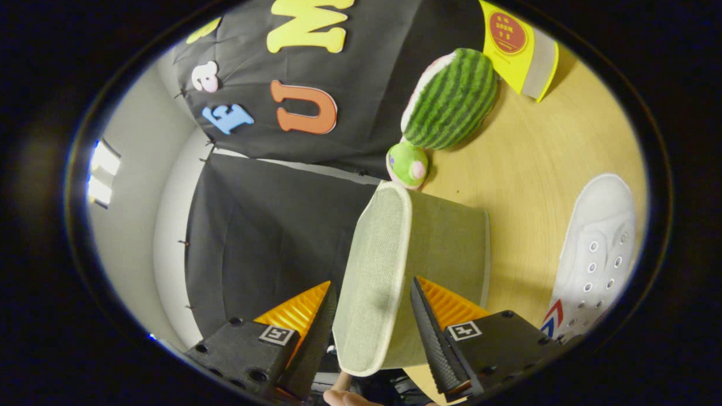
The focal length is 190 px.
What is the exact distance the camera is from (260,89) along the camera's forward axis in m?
0.632

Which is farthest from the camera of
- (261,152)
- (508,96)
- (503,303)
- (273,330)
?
(261,152)

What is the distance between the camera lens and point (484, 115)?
0.245 meters

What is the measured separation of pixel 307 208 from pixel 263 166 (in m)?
0.467

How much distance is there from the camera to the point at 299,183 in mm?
1071

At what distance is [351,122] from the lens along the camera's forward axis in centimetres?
73.4

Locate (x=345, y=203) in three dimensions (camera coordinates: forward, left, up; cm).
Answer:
(103.7, 8.6, 0.0)

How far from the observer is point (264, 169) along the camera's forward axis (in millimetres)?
1116

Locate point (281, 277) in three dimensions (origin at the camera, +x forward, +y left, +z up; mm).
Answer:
(979, 478, -497)

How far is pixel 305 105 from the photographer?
696mm

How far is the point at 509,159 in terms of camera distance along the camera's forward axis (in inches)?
8.27

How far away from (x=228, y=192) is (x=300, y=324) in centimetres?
138.3

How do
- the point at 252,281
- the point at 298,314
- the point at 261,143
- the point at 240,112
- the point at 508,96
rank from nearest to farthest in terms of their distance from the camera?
the point at 298,314 < the point at 508,96 < the point at 240,112 < the point at 252,281 < the point at 261,143

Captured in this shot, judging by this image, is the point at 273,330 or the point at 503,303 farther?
the point at 503,303

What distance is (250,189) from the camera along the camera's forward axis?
1.104 meters

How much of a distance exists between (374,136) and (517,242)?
73.3 cm

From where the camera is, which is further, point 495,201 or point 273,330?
point 495,201

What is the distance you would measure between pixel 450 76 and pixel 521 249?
30.2 centimetres

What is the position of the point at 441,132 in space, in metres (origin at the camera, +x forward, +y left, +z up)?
(0.306, -0.146, 0.150)

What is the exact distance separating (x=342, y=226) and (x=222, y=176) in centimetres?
102.4

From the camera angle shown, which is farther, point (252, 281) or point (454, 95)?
point (252, 281)

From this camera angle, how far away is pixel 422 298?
104 mm

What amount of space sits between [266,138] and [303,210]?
566 mm
